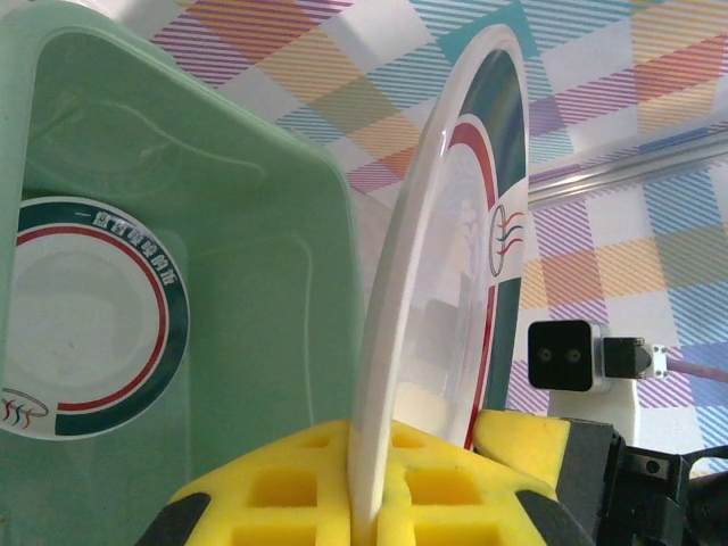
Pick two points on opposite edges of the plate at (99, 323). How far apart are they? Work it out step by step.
Physical size ≈ 17.9 cm
Opposite edges: (87, 436), (110, 207)
Apparent size = √((110 − 87)² + (436 − 207)²) = 230 px
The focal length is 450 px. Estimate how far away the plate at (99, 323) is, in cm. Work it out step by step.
Depth = focal length × physical size ÷ apparent size = 450 × 17.9 ÷ 230 = 35.0 cm
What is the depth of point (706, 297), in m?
0.660
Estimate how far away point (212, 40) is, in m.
0.447
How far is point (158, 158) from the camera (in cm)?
31.5
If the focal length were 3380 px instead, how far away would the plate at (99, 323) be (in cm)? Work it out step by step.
Depth = focal length × physical size ÷ apparent size = 3380 × 17.9 ÷ 230 = 263.1 cm
